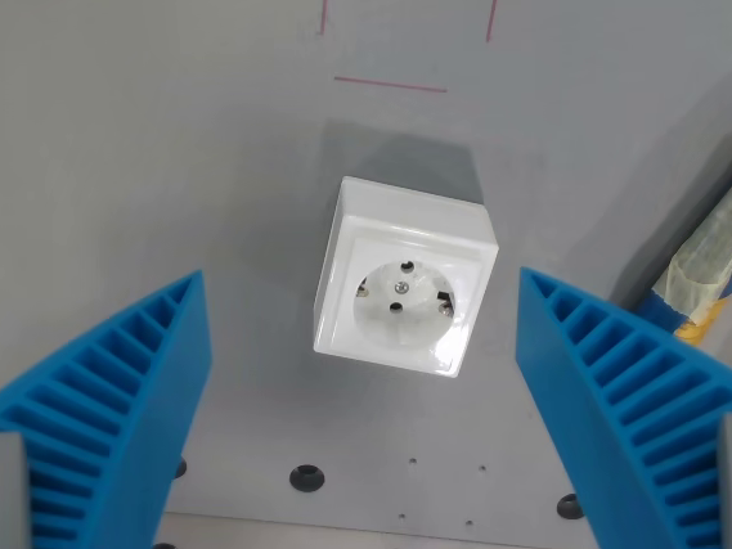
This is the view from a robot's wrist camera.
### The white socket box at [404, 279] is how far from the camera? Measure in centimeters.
31.9 centimeters.

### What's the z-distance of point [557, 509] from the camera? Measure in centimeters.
41.5 centimeters.

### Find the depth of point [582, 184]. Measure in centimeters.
33.8 centimeters.

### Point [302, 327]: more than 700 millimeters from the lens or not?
No.

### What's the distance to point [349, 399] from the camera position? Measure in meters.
0.383 meters.

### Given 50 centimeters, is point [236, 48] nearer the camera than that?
Yes.

